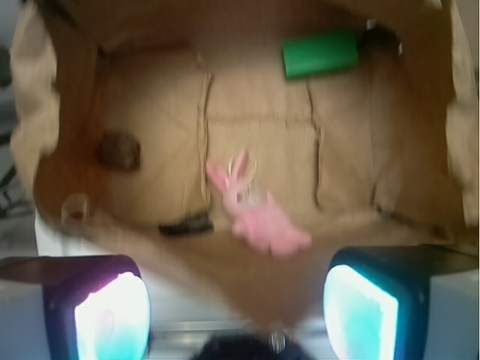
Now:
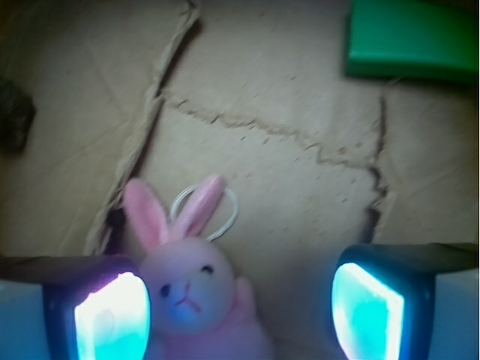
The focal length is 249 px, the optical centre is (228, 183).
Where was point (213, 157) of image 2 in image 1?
[238, 139]
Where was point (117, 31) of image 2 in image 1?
[170, 91]
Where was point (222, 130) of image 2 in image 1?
[238, 125]
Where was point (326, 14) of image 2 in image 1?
[270, 54]
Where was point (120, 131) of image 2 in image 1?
[190, 140]
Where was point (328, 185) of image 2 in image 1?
[294, 135]
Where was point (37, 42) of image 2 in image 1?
[124, 107]
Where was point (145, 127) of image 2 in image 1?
[203, 135]
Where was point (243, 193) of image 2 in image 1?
[257, 151]
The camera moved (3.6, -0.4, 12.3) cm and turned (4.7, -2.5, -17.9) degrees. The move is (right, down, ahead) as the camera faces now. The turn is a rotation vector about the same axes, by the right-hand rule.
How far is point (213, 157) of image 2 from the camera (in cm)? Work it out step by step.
Same point in image 1: (238, 139)
Lens distortion: small
Without the rotation = (238, 139) rotated by (-4.7, 2.5, 17.9) degrees = (258, 166)
Shift in x = 258 − 213 = 45 px
Pixels from centre = 258 − 228 = 30 px
Depth = (focal length × move right − pixels from centre × move ahead) ÷ shift = (249 × 3.6 − 30 × 12.3) ÷ 45 = (896.4 − 369) ÷ 45 = 527.4 ÷ 45 = 11.7 cm
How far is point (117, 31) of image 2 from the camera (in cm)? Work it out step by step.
Same point in image 1: (170, 91)
Lens distortion: too large to triangulate
Depth ≈ 11.4 cm
